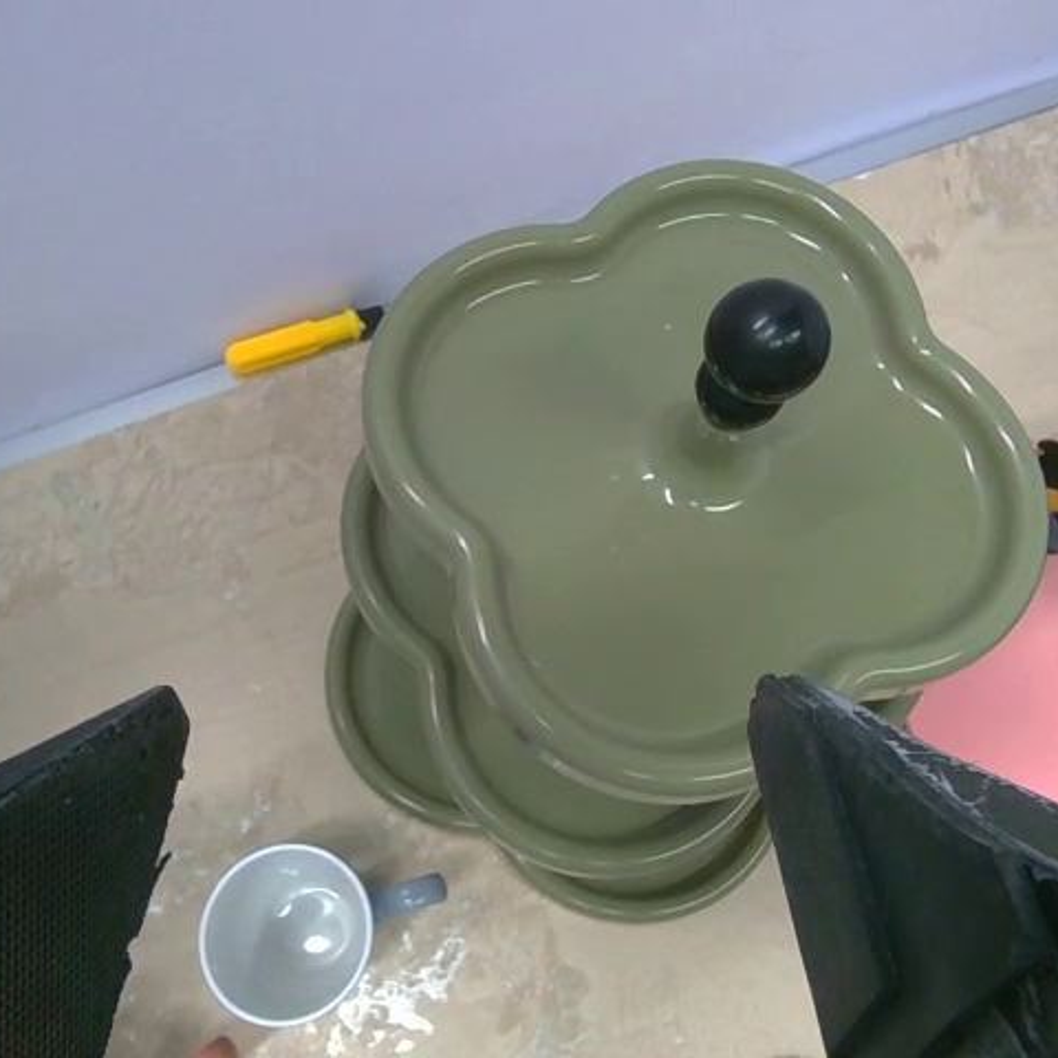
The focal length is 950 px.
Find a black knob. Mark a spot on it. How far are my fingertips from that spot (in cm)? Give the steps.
Where the fingertips would meet: at (482, 699), depth ≈ 14.8 cm
Black knob: at (768, 325), depth ≈ 22.1 cm
Ahead = object depth - fingertip depth = 22.1 - 14.8 = 7.3 cm
Right of the fingertips ≈ 6.3 cm
Down from the fingertips ≈ -7.5 cm
Distance = √(ahead² + right² + down²) = √(7.3² + 6.3² + (-7.5)²) = 12.2 cm
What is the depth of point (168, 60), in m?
0.398
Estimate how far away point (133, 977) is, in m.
0.445
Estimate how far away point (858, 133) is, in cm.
66.2
